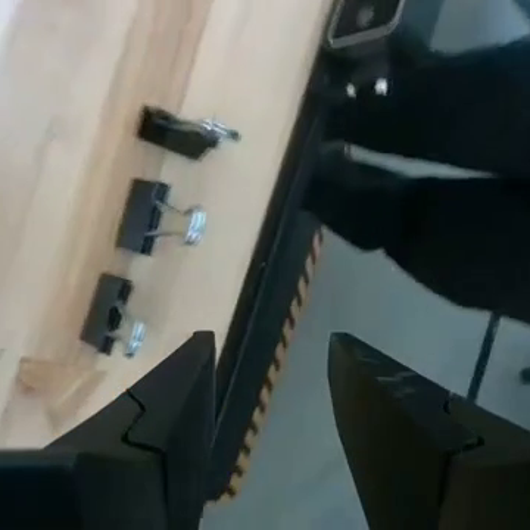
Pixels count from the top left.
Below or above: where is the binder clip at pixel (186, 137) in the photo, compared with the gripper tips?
above
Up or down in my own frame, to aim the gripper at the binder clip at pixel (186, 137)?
up
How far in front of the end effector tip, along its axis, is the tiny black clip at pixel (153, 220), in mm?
110
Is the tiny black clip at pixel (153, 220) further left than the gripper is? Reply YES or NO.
YES
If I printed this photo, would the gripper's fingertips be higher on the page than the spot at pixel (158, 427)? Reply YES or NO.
YES
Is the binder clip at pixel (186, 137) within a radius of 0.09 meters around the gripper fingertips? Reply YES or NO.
NO
